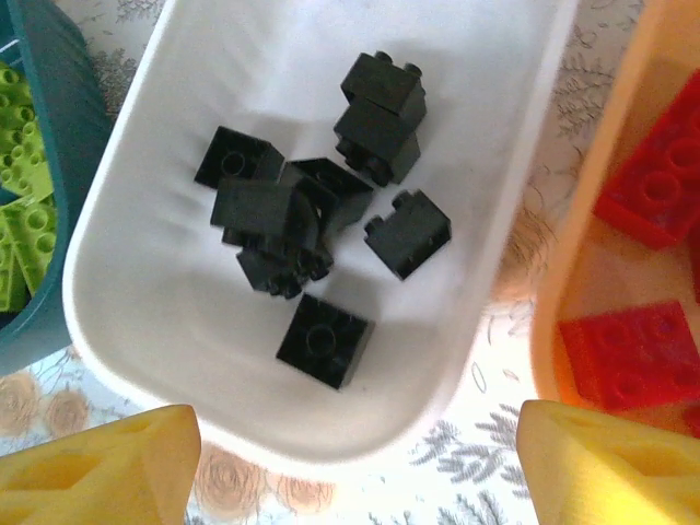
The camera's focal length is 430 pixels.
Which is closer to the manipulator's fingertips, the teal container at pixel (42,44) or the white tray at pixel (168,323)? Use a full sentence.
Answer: Checking the teal container against the white tray, the one nearer my gripper is the white tray.
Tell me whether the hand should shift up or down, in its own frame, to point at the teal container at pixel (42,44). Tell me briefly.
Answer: Shift up.
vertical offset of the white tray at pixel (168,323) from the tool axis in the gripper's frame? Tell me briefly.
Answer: It's 4.2 cm down.
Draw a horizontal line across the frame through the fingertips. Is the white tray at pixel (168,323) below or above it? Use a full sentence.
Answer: The white tray at pixel (168,323) appears above the fingertips in the frame.
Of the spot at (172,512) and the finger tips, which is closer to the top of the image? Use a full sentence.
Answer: The finger tips are closer to the top edge than the spot at (172,512).
